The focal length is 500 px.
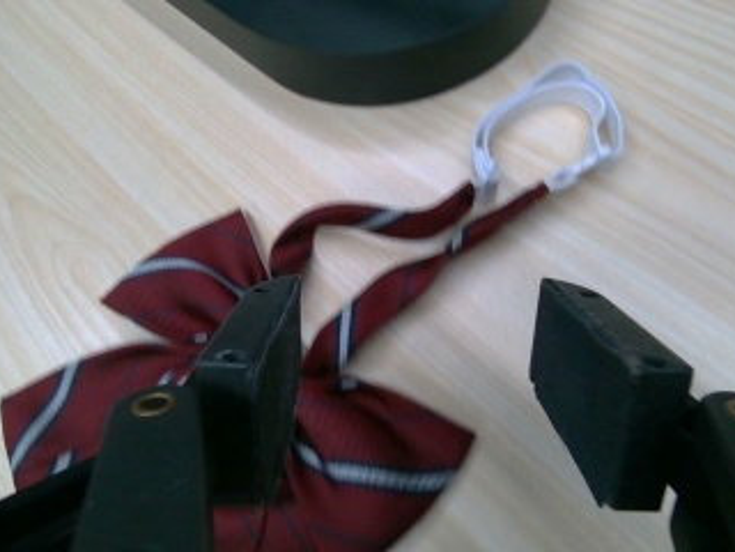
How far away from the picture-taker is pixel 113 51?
24.4cm

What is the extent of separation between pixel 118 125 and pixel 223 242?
3.57 inches

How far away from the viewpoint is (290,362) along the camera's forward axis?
0.307 feet

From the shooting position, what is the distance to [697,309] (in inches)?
6.31

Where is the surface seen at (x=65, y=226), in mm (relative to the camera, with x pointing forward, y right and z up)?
(212, -129, 21)

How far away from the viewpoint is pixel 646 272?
0.167m

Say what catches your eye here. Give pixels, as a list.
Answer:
- bow tie [354, 440]

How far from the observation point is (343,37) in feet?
0.732

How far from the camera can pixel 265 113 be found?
0.216 metres

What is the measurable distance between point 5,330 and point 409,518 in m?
0.173

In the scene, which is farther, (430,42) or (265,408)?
(430,42)

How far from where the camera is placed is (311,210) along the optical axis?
178mm

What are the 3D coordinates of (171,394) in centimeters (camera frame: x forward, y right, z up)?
(6.8, -2.7, -1.6)

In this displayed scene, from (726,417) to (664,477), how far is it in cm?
1.5

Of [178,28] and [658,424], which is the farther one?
[178,28]

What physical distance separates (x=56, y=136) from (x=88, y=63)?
0.043 m

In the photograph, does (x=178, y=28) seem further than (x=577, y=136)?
Yes

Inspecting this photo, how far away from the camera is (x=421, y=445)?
0.499 ft
